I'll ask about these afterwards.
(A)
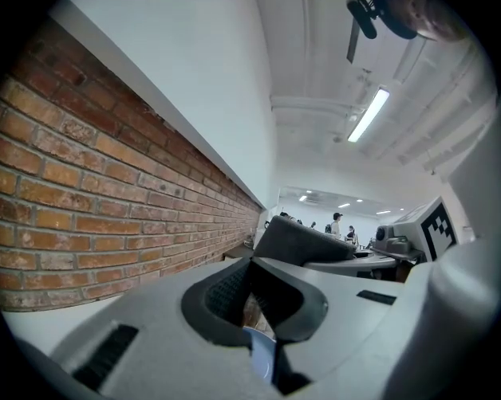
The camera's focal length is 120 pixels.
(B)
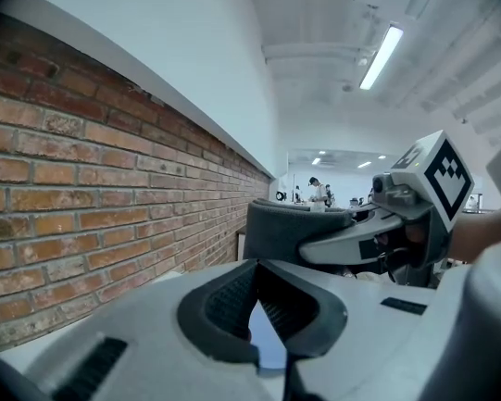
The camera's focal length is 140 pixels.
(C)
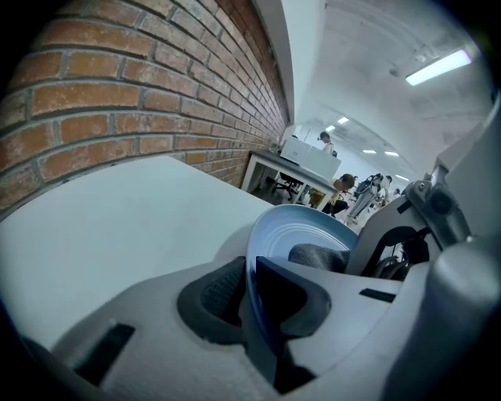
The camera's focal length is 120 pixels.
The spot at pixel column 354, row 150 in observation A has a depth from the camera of 99.3 in.
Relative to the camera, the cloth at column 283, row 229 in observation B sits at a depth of 5.1 in.
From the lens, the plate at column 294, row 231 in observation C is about 7.1 in away.
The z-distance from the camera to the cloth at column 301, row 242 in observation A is 5.4 in.
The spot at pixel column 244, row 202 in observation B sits 56.4 in from the camera.
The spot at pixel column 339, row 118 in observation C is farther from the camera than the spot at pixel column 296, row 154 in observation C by 48.9 in.
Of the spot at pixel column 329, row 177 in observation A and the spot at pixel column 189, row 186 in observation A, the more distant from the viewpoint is the spot at pixel column 329, row 177 in observation A.
